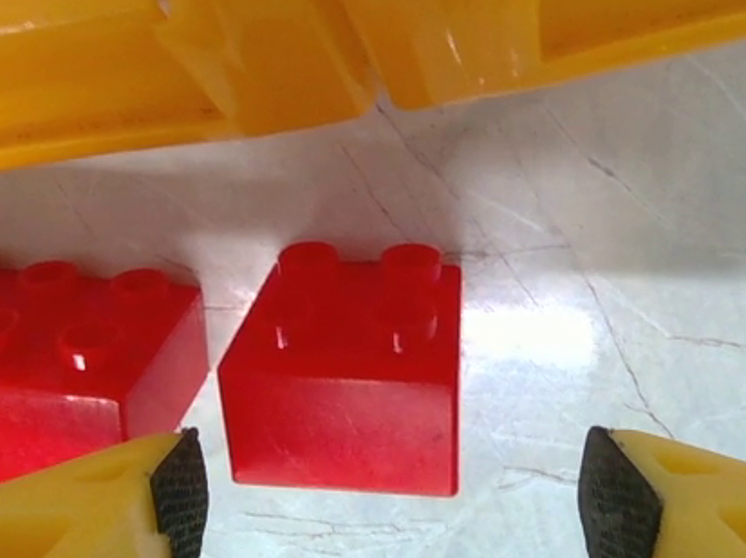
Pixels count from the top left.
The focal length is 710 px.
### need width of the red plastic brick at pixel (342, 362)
Something like 3.2 centimeters.

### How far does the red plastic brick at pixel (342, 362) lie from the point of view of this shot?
It's roughly 9.5 centimeters from the lens.

